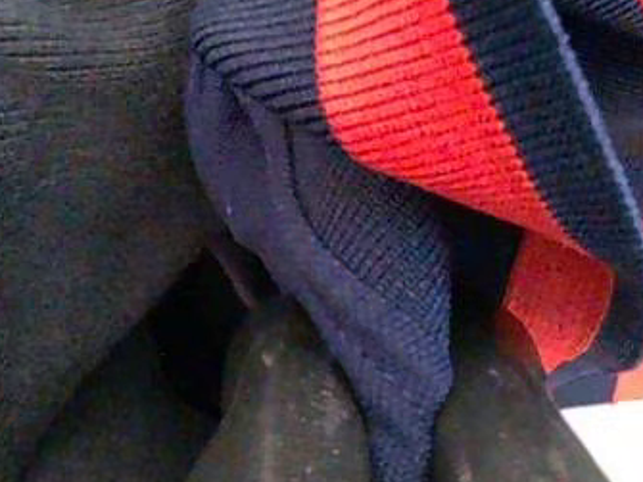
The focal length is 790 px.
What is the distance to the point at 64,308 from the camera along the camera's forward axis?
8.4 centimetres

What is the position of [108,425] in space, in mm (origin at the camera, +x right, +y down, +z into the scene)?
(-27, 23, 97)

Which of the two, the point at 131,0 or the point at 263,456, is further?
the point at 131,0

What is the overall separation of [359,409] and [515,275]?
2.4 cm

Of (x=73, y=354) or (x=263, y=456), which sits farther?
(x=73, y=354)

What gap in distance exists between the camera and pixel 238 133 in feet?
0.244

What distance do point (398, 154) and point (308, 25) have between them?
0.041ft

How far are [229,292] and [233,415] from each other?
3.9cm

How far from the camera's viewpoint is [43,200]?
78mm

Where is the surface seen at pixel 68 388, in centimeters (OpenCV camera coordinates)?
(-2.9, 1.7, 8.8)

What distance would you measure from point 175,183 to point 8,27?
0.93 inches

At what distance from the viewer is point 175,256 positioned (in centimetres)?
9.3

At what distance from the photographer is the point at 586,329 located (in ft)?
0.252

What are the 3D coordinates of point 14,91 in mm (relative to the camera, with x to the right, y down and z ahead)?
(-29, -14, 73)

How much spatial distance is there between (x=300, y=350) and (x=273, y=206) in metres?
0.013

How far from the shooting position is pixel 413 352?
63mm

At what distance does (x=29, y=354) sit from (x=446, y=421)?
46 millimetres

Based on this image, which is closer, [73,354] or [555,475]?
[555,475]

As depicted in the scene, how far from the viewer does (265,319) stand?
0.071 m

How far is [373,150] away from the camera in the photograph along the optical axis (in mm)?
62

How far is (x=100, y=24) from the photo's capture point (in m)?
0.078
